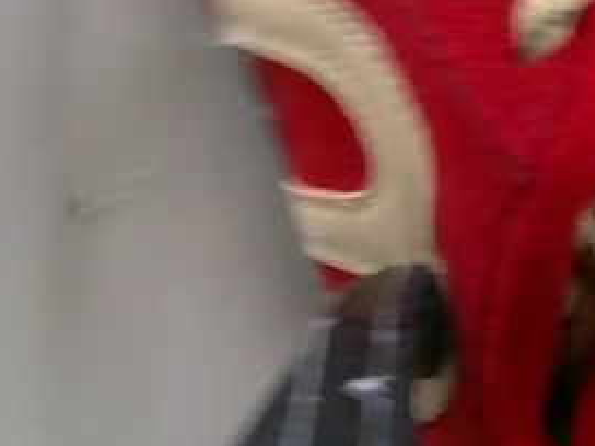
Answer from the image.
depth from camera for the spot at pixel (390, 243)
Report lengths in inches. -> Estimated at 3.9 in.
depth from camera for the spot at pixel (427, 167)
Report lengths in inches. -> Estimated at 3.6 in.
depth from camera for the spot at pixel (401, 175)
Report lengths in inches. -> Estimated at 3.8 in.
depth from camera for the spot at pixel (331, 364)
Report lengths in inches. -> Estimated at 3.0 in.
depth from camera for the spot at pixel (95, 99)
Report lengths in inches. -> Estimated at 5.1 in.
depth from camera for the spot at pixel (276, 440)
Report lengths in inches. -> Estimated at 2.7 in.
